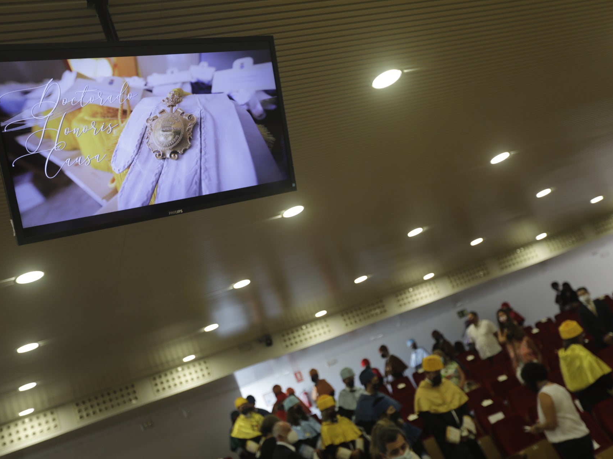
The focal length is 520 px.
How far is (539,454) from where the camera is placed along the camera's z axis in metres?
4.65

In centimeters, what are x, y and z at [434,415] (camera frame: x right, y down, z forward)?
(123, 178, 494)

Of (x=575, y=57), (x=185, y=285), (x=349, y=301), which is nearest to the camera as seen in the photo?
(x=575, y=57)

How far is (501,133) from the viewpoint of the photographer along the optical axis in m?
5.07

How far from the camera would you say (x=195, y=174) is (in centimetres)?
203

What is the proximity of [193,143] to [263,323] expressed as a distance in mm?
8472

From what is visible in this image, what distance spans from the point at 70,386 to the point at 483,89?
849 centimetres

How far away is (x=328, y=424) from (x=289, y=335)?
604 cm

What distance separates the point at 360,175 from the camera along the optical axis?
4.86 meters

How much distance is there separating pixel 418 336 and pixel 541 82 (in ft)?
46.2

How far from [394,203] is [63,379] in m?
6.23

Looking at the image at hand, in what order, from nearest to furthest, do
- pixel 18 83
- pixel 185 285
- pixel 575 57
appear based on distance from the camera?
1. pixel 18 83
2. pixel 575 57
3. pixel 185 285

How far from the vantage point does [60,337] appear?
620cm

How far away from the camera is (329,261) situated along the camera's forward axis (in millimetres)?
7542

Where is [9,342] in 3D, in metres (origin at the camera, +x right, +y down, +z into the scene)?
(-3.28, 1.25, 5.72)

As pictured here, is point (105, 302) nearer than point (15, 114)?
No

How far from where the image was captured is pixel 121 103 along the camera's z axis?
1.89m

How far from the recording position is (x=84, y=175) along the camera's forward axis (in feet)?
6.19

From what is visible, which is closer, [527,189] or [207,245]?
[207,245]

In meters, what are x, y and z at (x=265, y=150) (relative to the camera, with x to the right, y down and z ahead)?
(-0.17, -0.33, 2.17)

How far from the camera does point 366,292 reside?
1132 centimetres

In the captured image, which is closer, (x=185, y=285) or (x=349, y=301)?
(x=185, y=285)

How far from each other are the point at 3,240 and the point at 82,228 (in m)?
2.05
